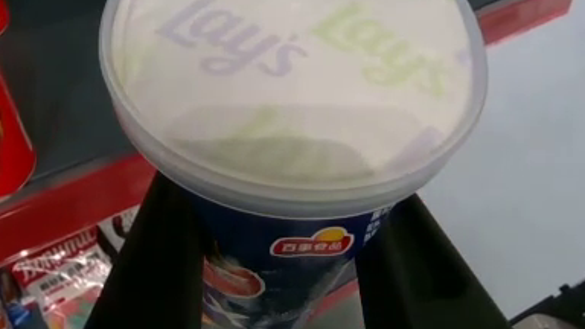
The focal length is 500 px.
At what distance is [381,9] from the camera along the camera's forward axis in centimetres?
8.2

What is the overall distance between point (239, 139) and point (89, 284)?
652 millimetres

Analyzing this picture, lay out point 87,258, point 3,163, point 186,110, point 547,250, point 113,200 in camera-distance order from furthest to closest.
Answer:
point 547,250, point 87,258, point 113,200, point 3,163, point 186,110

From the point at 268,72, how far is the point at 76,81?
0.324 metres

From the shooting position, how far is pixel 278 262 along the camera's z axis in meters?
0.088

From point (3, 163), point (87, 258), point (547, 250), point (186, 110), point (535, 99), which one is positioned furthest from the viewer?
point (535, 99)

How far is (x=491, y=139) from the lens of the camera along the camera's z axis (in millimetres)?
1661

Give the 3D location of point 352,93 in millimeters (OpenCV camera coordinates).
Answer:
(9, -10, 75)

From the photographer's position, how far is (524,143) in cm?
167.7

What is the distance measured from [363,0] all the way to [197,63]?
0.029 meters

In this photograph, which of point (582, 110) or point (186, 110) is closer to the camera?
point (186, 110)

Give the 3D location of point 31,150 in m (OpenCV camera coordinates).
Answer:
(-0.166, -0.009, 0.301)

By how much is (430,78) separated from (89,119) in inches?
12.14

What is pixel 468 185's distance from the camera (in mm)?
1556

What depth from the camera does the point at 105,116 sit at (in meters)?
0.343

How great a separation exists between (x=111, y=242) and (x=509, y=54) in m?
1.657

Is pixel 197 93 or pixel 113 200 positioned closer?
pixel 197 93

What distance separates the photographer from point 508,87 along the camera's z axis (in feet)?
5.871

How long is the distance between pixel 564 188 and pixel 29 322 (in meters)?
1.548

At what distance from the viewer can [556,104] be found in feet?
5.881

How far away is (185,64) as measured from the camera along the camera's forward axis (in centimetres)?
7.3

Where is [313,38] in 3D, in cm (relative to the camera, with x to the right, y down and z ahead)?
(0.3, -1.9, 7.8)

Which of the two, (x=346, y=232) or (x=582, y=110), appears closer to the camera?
(x=346, y=232)
